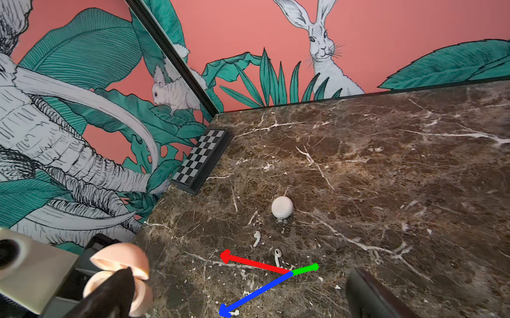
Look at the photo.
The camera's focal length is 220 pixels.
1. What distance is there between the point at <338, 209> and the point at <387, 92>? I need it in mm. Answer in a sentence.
The direct distance between the point at <338, 209> and the point at <387, 92> works out to 341 mm.
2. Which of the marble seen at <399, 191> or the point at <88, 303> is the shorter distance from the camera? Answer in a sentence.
Between the marble seen at <399, 191> and the point at <88, 303>, the one closer to the camera is the point at <88, 303>.
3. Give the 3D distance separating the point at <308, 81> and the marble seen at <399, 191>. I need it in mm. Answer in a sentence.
The direct distance between the point at <308, 81> and the marble seen at <399, 191> works out to 402 mm.
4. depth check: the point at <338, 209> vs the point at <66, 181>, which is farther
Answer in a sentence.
From the camera's viewpoint, the farther of the point at <338, 209> and the point at <66, 181> is the point at <66, 181>.
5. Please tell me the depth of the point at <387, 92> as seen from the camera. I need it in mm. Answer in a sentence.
From where the picture was taken, the point at <387, 92> is about 584 mm away.
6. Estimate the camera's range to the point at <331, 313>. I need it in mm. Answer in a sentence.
The z-distance from the camera to the point at <331, 313> is 347 mm.
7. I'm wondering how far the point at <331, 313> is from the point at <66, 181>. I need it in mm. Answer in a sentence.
The direct distance between the point at <66, 181> and the point at <331, 313> works out to 733 mm.
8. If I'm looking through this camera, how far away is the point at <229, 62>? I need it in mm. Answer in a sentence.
The distance between the lens and the point at <229, 62> is 759 mm.
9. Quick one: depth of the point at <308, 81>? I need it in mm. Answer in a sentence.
Along the camera's viewing axis, the point at <308, 81> is 683 mm out.
